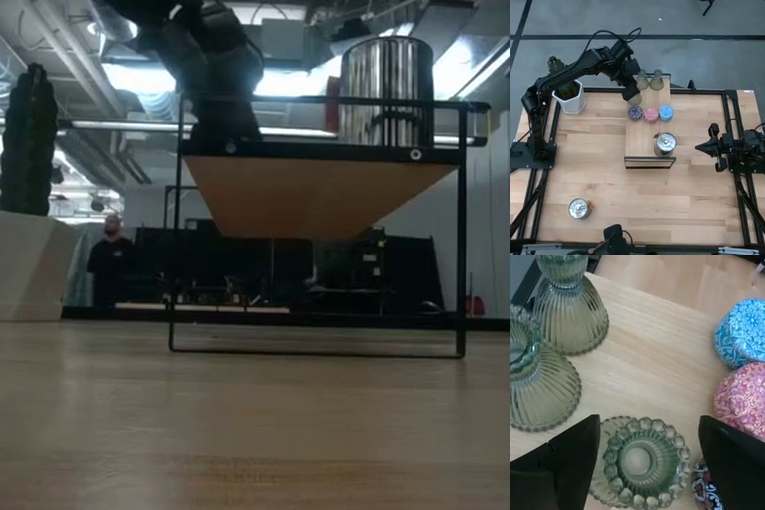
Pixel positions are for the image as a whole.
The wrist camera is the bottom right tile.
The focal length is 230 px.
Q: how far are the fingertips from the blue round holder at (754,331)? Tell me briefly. 14.3 cm away.
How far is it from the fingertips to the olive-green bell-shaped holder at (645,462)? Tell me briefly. 1.7 cm from the fingertips.
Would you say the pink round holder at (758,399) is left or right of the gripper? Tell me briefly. Right!
